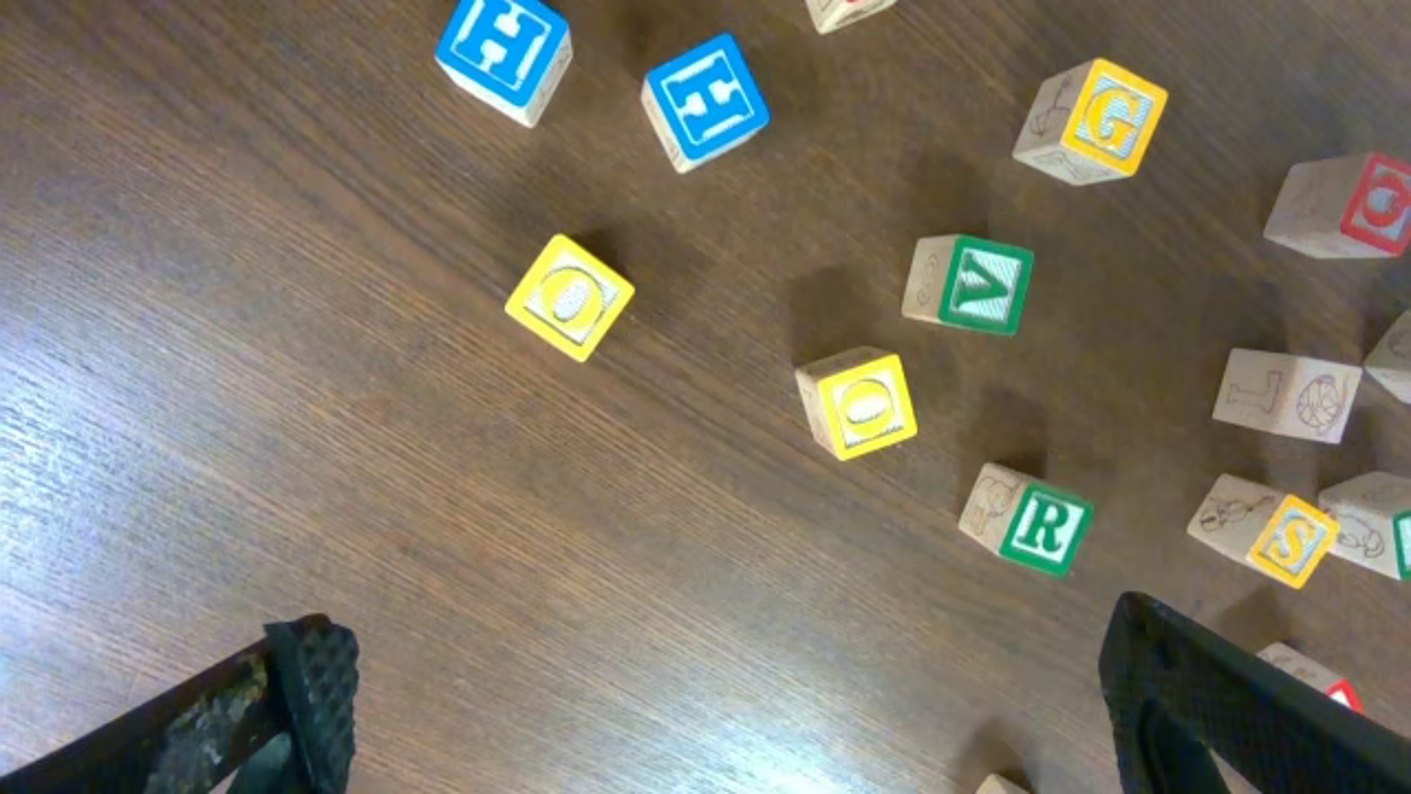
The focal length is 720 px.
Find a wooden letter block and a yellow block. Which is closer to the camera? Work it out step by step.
Wooden letter block: pixel (1339, 219), depth ~ 25.9 cm
Yellow block: pixel (569, 296), depth ~ 22.7 cm
Comparison: 22.7 < 25.9
Closer: yellow block
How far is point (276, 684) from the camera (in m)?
0.077
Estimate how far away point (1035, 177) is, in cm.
27.2
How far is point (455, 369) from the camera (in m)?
0.256
